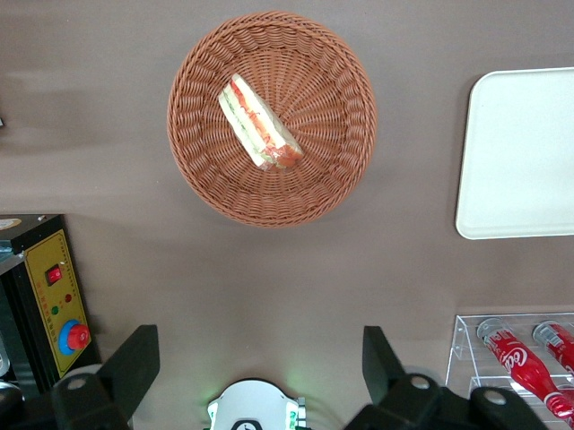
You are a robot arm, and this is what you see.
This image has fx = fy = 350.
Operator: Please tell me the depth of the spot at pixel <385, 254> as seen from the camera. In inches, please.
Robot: About 24.0 in
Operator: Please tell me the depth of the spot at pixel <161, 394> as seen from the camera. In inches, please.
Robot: About 28.4 in
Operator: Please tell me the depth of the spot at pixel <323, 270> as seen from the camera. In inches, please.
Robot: About 24.4 in
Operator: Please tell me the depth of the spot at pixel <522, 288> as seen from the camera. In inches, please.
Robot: About 24.9 in
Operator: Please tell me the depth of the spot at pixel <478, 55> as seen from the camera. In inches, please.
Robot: About 19.7 in
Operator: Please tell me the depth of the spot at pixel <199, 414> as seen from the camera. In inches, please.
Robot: About 29.1 in
